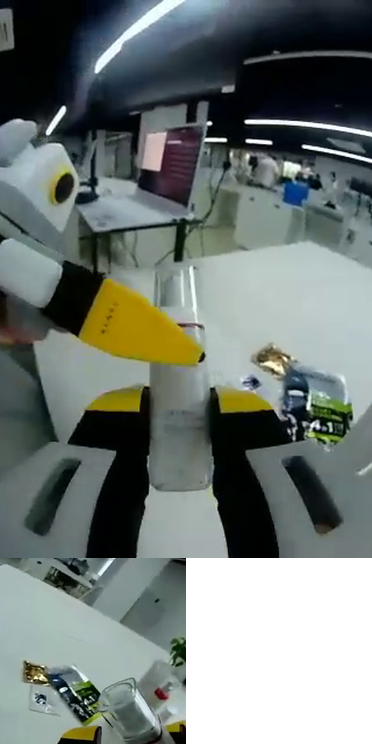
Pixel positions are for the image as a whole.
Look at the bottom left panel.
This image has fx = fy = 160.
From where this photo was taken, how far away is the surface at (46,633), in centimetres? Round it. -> It's 51 cm away.
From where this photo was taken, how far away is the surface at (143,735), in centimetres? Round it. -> Depth: 9 cm.
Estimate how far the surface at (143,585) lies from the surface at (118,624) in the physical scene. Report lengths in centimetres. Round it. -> Best guess: 215 cm.
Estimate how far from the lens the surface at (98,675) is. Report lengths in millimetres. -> I'd say 479 mm.
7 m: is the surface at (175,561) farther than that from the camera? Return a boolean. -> False
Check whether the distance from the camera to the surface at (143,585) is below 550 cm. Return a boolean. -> True
